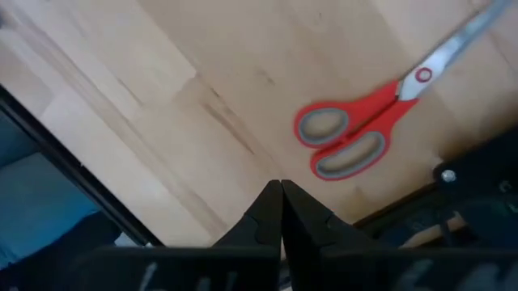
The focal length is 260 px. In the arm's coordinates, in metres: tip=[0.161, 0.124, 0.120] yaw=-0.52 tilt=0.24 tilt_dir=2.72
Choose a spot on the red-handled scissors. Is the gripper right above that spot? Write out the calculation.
Red-handled scissors: pixel (368, 132)
Going straight down, the gripper lands at: (306, 110)
Error right in the image ~ 0.054 m
Error up in the image ~ -0.015 m
Image right, in the arm's axes = (cos(yaw), sin(yaw)) = (cos(-0.52), sin(-0.52)) = (0.868, -0.497)
Image up, in the arm's axes = (-sin(yaw), cos(yaw)) = (0.497, 0.868)
Move = error right * image right + error up * image up = 0.054 * (0.868, -0.497) + (-0.015) * (0.497, 0.868) = (0.039, -0.040) m
Target = tip + move = (0.161, 0.124) + (0.039, -0.040) = (0.200, 0.084) m
Length of the move = sqrt(0.039**2 + (-0.040)**2) = 0.056 m
Lined up (within 0.02 m)? 0.056 >= 0.02, so no
